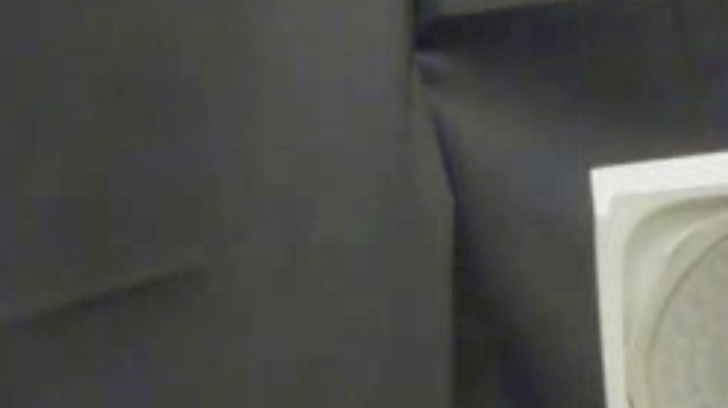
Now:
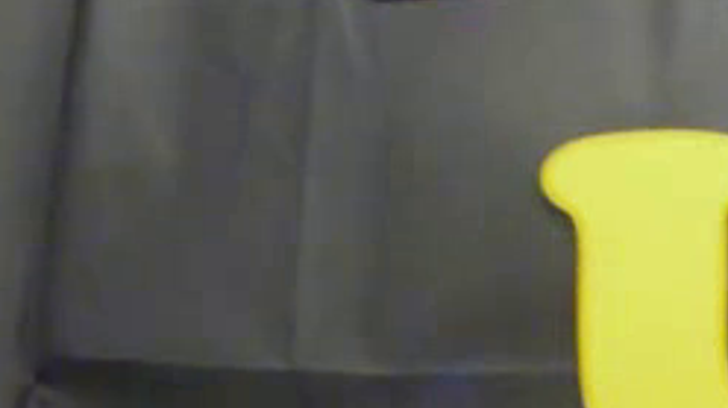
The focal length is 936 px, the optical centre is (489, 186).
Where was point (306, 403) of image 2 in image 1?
[682, 26]
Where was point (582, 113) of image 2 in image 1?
out of view
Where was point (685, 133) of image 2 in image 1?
out of view
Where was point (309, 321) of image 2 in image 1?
out of view
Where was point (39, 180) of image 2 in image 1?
out of view
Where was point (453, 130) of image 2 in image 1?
out of view
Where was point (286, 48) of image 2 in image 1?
out of view
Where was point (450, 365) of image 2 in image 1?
out of view
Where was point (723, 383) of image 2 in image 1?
out of view
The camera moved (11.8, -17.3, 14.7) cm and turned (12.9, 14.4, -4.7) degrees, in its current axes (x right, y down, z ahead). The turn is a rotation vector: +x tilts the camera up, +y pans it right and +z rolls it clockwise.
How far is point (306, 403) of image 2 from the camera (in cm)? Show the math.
Same point in image 1: (682, 26)
Lens distortion: too large to triangulate
Depth by eye: about 76.2 cm
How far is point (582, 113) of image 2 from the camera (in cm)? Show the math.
Same point in image 1: out of view, so can't triangulate
Depth by eye: about 75.5 cm
